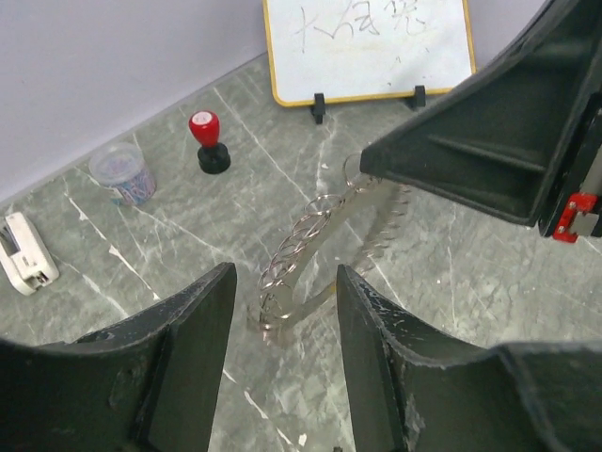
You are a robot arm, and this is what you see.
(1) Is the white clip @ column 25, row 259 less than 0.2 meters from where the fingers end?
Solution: no
